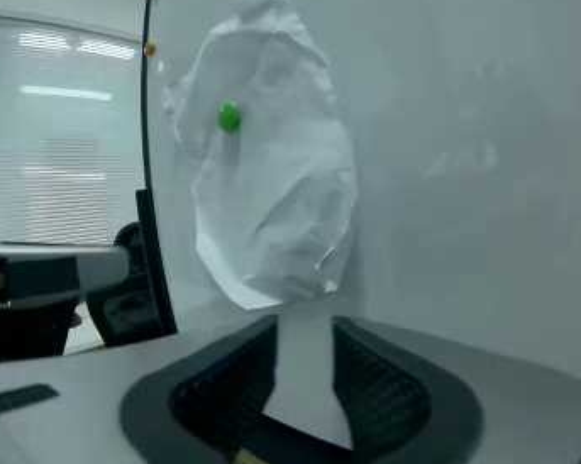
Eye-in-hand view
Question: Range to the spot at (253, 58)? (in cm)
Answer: approximately 20.2 cm

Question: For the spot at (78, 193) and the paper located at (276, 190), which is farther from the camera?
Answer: the spot at (78, 193)

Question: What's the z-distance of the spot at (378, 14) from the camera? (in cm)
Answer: approximately 12.8 cm

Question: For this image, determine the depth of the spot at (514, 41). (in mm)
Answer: approximately 86 mm

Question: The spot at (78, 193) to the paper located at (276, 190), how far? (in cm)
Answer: approximately 150.6 cm

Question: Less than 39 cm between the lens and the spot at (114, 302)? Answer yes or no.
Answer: no

